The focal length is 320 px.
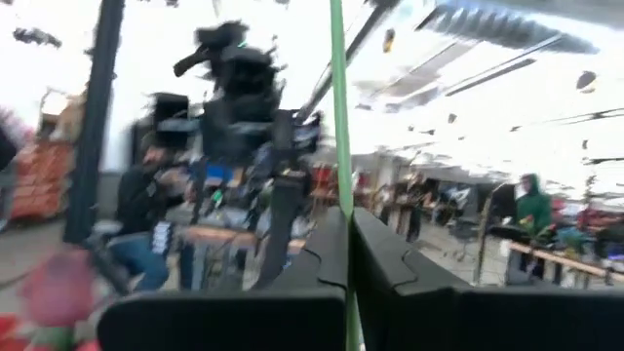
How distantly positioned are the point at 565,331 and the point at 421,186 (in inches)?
208.60

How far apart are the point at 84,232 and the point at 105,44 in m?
0.331

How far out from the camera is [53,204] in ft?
12.203

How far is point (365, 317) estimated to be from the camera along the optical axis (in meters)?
0.082

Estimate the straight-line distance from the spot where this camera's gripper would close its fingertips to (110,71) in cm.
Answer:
59.1

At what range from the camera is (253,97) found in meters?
0.331

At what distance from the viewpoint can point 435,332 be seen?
0.044 meters

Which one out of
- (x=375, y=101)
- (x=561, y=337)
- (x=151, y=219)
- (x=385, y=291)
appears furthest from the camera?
(x=375, y=101)

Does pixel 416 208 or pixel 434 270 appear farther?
pixel 416 208

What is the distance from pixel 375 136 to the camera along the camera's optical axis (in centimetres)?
500.8

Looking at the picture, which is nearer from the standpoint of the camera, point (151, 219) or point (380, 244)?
point (380, 244)

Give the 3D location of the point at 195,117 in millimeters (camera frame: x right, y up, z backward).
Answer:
(-116, 58, -314)

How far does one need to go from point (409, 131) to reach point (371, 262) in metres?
5.223

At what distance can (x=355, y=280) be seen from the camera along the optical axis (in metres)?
0.089

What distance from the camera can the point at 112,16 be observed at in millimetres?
516

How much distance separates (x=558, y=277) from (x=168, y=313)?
4.019 meters

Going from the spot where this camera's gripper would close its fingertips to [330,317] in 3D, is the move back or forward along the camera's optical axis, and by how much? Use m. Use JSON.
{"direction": "back", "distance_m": 0.075}

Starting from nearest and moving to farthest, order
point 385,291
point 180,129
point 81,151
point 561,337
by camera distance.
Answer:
point 561,337, point 385,291, point 180,129, point 81,151

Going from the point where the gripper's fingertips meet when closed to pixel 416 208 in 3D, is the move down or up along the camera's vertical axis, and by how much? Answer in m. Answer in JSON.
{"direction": "down", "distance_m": 0.509}

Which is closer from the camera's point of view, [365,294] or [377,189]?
[365,294]

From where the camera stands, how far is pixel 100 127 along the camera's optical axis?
1.815 feet

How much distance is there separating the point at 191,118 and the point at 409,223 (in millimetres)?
5095

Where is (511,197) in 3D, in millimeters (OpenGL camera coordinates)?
(2525, -280, -3943)

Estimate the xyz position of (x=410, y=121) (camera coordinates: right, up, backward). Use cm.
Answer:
(156.6, 85.1, -495.2)

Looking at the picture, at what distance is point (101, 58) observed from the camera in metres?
0.527

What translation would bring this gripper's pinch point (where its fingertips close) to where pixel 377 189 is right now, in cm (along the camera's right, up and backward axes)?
(105.0, -21.1, -493.9)

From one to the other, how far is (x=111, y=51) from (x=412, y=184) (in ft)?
16.219
